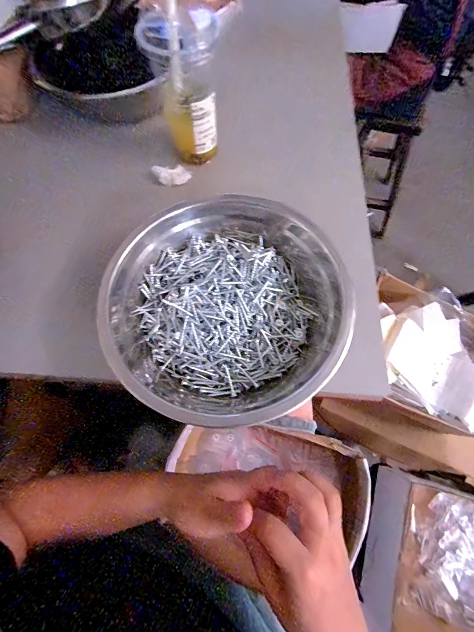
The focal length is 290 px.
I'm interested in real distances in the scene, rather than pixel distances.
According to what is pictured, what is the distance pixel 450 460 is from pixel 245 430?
553 mm

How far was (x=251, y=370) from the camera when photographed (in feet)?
1.025

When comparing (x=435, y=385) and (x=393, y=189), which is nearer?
(x=435, y=385)

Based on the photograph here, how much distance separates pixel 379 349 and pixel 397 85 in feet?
2.631

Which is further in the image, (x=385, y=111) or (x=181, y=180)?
(x=385, y=111)

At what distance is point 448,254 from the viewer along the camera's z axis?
1.083 metres

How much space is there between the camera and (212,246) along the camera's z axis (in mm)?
360

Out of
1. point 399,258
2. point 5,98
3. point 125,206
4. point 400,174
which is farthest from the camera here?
point 399,258

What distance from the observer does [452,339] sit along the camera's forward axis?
2.087ft

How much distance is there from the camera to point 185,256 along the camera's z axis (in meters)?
0.341

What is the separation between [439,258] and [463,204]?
0.710 feet

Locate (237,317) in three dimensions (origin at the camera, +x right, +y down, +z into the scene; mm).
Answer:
(0, 2, 321)

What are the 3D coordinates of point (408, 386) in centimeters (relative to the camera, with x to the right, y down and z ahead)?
(35.1, 14.4, 59.9)

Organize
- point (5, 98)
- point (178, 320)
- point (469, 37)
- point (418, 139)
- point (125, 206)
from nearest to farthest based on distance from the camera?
point (178, 320)
point (5, 98)
point (125, 206)
point (469, 37)
point (418, 139)

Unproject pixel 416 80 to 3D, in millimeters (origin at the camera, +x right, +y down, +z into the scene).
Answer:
(516, -676, 836)

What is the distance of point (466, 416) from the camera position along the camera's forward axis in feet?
1.875

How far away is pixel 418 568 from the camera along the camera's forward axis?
0.464m

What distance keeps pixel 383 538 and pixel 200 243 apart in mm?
545

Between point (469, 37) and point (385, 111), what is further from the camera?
point (385, 111)

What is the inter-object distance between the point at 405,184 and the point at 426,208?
0.114 meters

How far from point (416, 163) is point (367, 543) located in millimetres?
1119

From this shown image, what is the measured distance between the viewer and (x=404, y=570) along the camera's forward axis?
47.2 cm

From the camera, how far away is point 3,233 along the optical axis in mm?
441
